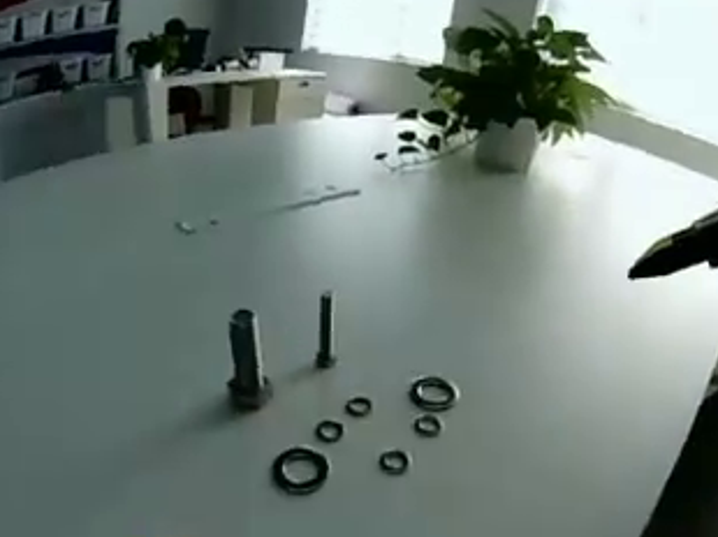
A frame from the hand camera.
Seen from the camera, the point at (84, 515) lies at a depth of 23.3 cm.
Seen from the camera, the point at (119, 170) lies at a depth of 90.1 cm.
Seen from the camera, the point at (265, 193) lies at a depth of 76.3 cm.
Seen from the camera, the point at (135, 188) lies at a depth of 78.0 cm.
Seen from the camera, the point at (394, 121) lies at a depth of 148.3 cm.
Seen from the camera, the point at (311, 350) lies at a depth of 39.4 cm.
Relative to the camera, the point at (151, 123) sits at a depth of 108.0 cm.
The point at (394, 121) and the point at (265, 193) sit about 83.4 cm from each other.
